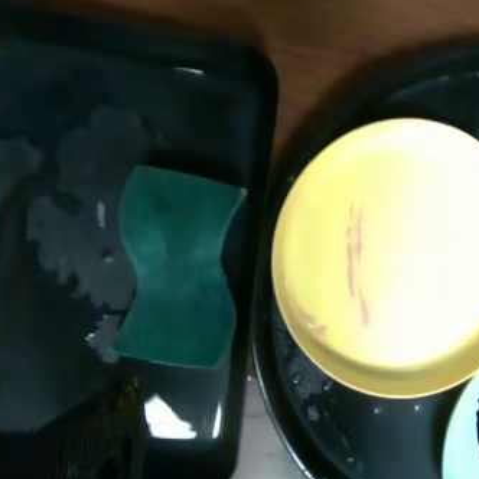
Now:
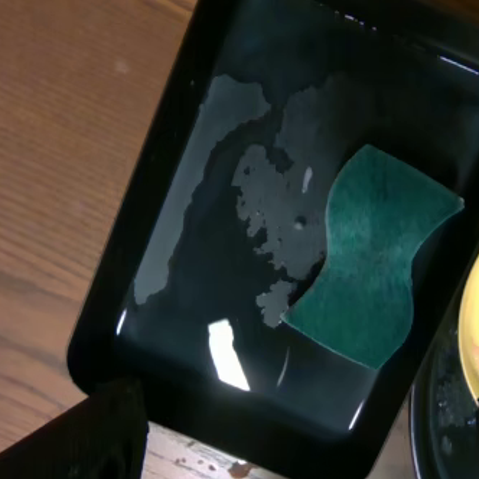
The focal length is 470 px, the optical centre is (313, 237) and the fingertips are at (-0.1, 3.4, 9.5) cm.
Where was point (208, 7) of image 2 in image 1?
out of view
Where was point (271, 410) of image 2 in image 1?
[139, 443]
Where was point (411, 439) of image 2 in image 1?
[272, 419]
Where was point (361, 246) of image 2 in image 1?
[161, 259]
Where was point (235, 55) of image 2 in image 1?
out of view
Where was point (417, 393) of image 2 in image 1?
[264, 375]
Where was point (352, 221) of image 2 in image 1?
[147, 239]
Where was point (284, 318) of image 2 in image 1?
[112, 349]
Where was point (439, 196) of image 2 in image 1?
[218, 193]
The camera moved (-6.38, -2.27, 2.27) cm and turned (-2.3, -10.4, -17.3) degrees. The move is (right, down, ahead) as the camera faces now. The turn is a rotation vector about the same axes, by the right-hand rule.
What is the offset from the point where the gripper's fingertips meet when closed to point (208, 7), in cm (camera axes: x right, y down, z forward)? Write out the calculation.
Match in image 1: out of view, so can't triangulate
Depth by eye ≈ 26.5 cm
Right of the camera = (x - centre x) * depth / focal length = (208 - 313) * 26.5 / 470 = -5.9 cm
Down from the camera = (y - centre y) * depth / focal length = (7 - 237) * 26.5 / 470 = -13.0 cm
Offset = (right, down, depth) - fingertips = (-5.9, -13.0, 26.5) - (-0.1, 3.4, 9.5) = (-5.8, -16.4, 17.0) cm
Between the fingers? no
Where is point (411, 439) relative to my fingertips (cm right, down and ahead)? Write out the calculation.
Match in image 1: (272, 419)
Lens distortion: small
Without the rotation = (272, 419) rotated by (2.3, 10.4, 17.3) degrees = (308, 389)
Shift in x = 308 - 411 = -103 px
Pixels from centre = 308 - 313 = -5 px
Depth = (focal length * move right - pixels from centre * move ahead) / shift = (470 * (-6.38) - (-5) * 2.27) / (-103) = (-2998.6 - (-11.35)) / (-103) = -2987.25 / (-103) = 29.0 cm
Right of the camera = (x - centre x) * depth / focal length = (411 - 313) * 29.0 / 470 = 6.0 cm
Down from the camera = (y - centre y) * depth / focal length = (439 - 237) * 29.0 / 470 = 12.5 cm
Offset = (right, down, depth) - fingertips = (6.0, 12.5, 29.0) - (-0.1, 3.4, 9.5) = (6.1, 9.1, 19.5) cm
Between the fingers? no
